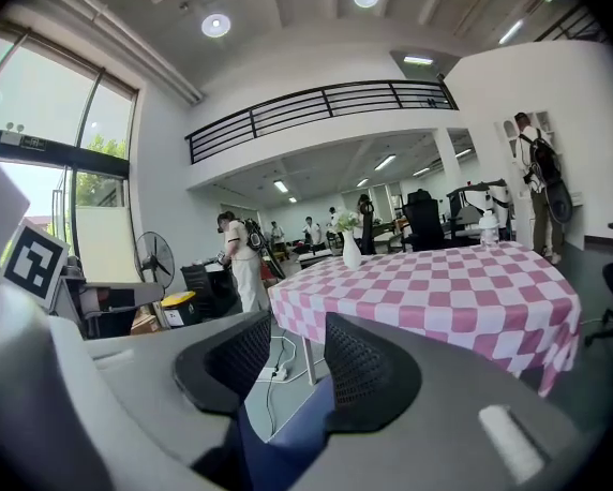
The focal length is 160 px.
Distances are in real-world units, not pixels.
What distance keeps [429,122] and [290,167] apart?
2.938 metres

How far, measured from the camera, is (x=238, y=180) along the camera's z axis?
10.708 feet

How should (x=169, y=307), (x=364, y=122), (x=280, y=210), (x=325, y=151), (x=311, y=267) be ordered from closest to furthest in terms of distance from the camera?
(x=311, y=267), (x=169, y=307), (x=364, y=122), (x=325, y=151), (x=280, y=210)

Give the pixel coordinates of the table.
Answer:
(447, 289)

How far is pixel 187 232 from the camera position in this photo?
7.583 feet

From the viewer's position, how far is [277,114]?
2.322 m

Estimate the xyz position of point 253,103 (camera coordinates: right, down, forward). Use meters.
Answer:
(-0.977, -2.672, 2.286)

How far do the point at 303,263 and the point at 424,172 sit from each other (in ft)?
15.874

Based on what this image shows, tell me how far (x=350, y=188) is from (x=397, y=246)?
2.669m

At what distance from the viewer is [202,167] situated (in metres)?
2.355

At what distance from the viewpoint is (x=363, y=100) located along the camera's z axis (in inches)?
87.33

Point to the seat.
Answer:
[286, 441]

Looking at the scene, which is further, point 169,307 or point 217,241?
point 217,241

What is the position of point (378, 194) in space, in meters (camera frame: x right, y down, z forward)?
(2.221, -1.534, 4.539)

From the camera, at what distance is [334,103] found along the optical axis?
2.254 metres

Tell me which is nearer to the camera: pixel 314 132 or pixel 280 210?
pixel 314 132

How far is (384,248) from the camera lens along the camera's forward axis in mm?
2652

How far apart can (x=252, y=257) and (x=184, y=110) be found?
3637 mm

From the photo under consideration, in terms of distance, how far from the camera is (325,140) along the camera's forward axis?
2223 millimetres
